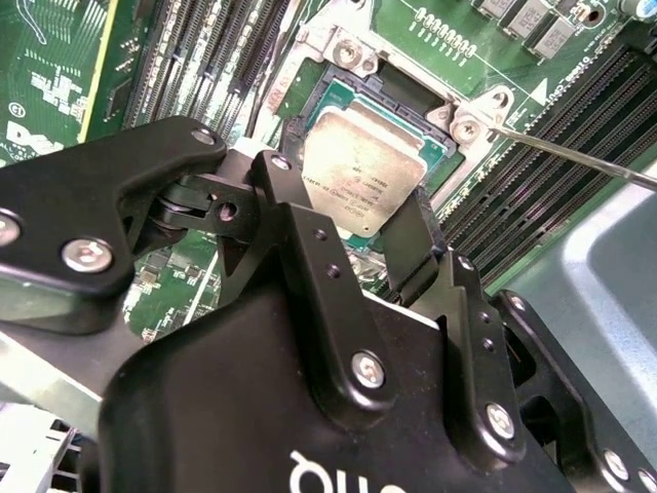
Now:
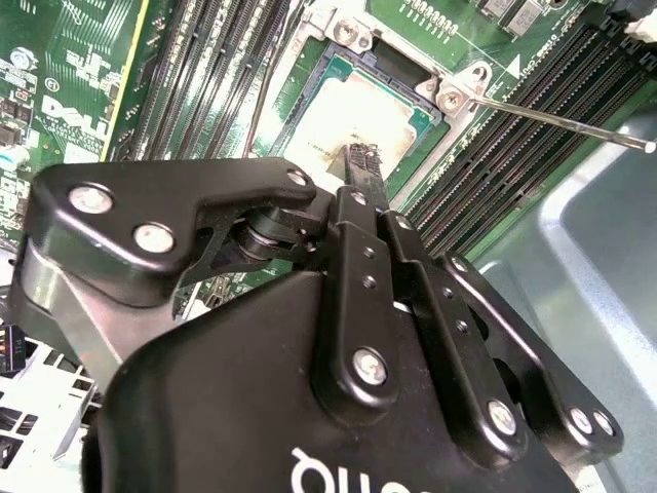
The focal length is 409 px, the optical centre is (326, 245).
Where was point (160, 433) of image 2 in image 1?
on the gripper
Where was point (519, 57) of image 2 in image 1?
[546, 81]
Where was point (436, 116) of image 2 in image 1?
[450, 147]
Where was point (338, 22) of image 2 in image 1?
[338, 42]
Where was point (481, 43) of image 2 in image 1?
[503, 66]
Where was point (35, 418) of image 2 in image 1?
[7, 466]
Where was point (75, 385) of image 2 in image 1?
[53, 426]
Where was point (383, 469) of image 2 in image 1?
on the gripper
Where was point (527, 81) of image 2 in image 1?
[554, 108]
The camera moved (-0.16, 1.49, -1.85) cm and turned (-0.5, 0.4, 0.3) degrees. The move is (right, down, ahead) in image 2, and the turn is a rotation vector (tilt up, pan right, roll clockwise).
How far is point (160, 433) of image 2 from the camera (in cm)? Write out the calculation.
Match in image 1: it moves with the camera, so can't triangulate
Estimated depth: about 5.0 cm
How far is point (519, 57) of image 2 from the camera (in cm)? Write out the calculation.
Match in image 1: (546, 81)
Lens distortion: small
With the camera's turn undone = (546, 81) rotated by (0.5, -0.4, -0.3) degrees = (542, 76)
Parallax in x = 542 - 519 = 23 px
Pixels from centre = 542 - 326 = 216 px
Depth = (focal length * move right - pixels from centre * move ahead) / parallax = (409 * (-0.16) - 216 * (-1.85)) / 23 = (-65.44 - (-399.6)) / 23 = 334.16 / 23 = 14.5 cm
